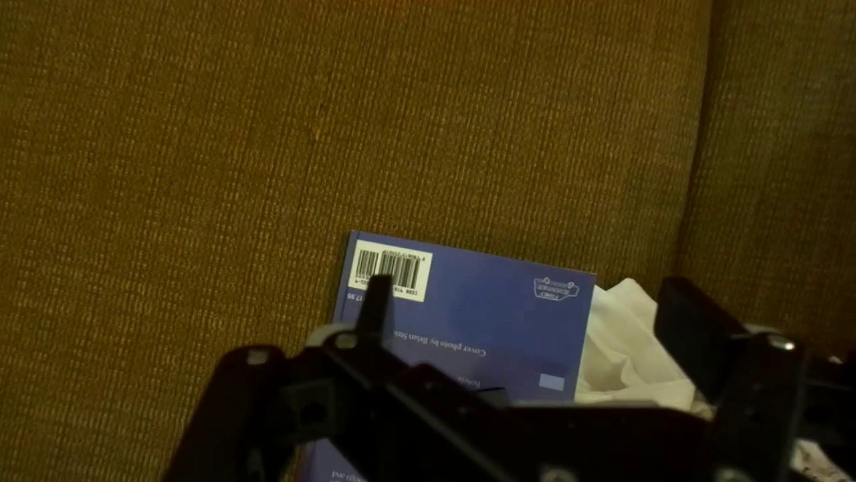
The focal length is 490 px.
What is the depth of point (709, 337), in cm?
13.0
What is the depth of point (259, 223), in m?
0.32
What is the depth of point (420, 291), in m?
0.30
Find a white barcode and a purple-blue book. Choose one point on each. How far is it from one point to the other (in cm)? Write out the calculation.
White barcode: pixel (378, 258), depth ≈ 30.9 cm
Purple-blue book: pixel (491, 310), depth ≈ 29.2 cm
Difference across the image ≈ 7.5 cm
Depth difference = 30.9 − 29.2 = 1.7 cm
Total distance = √(difference across the image² + depth difference²) = √(7.5² + 1.7²) = 7.7 cm
